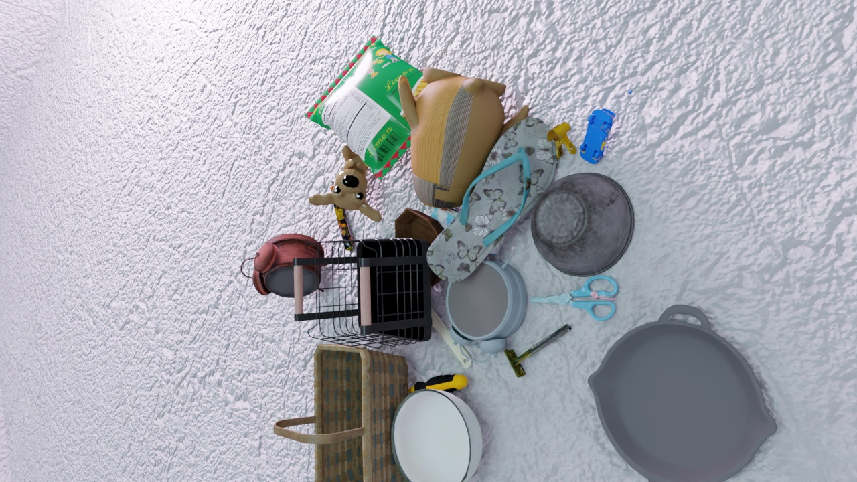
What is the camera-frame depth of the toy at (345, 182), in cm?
109.9
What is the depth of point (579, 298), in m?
0.840
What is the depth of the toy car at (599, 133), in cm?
83.6
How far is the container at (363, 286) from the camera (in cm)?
98.8
